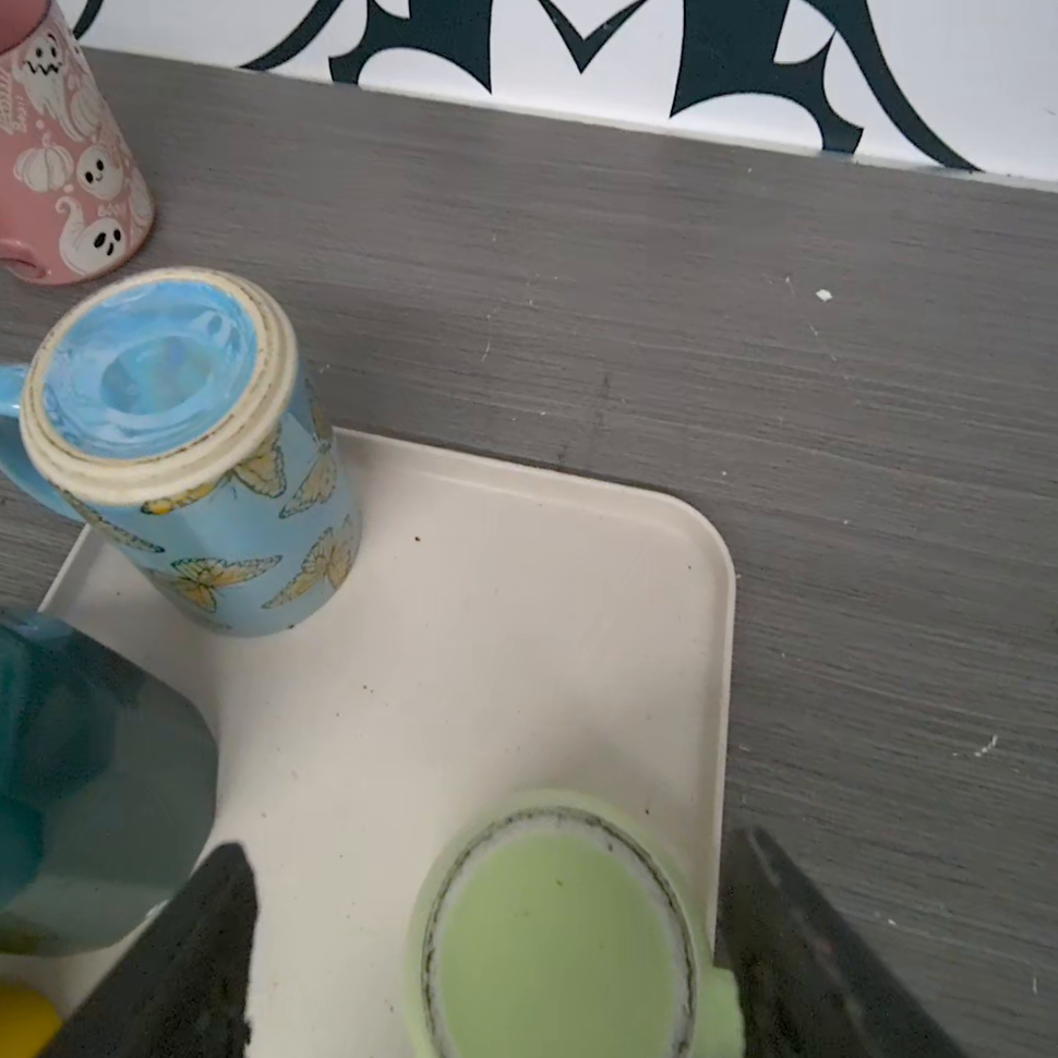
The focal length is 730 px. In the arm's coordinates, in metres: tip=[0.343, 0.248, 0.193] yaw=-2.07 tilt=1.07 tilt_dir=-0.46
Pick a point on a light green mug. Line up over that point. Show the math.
Light green mug: at (567, 984)
Spot straight below the gripper: (517, 912)
Error right in the picture ≈ 0.010 m
Error up in the picture ≈ -0.012 m
Picture right, in the arm's axes = (cos(yaw), sin(yaw)) = (cos(-2.07), sin(-2.07)) = (-0.479, -0.878)
Picture up, in the arm's axes = (-sin(yaw), cos(yaw)) = (0.878, -0.479)
Move = error right · picture right + error up · picture up = 0.010 · (-0.479, -0.878) + (-0.012) · (0.878, -0.479) = (-0.015, -0.003) m
Goal = tip + move = (0.343, 0.248) + (-0.015, -0.003) = (0.328, 0.245) m
Distance to move = √((-0.015)² + (-0.003)²) = 0.015 m
Already lined up (within 0.02 m)? 0.015 < 0.02, so yes
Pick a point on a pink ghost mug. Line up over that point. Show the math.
Pink ghost mug: at (0, 93)
Spot straight below the gripper: (517, 912)
Error right in the picture ≈ -0.212 m
Error up in the picture ≈ 0.287 m
Picture right, in the arm's axes = (cos(yaw), sin(yaw)) = (cos(-2.07), sin(-2.07)) = (-0.479, -0.878)
Picture up, in the arm's axes = (-sin(yaw), cos(yaw)) = (0.878, -0.479)
Move = error right · picture right + error up · picture up = -0.212 · (-0.479, -0.878) + 0.287 · (0.878, -0.479) = (0.354, 0.049) m
Goal = tip + move = (0.343, 0.248) + (0.354, 0.049) = (0.697, 0.297) m
Distance to move = √(0.354² + 0.049²) = 0.357 m
Already lined up (within 0.02 m)? 0.357 ≥ 0.02, so no
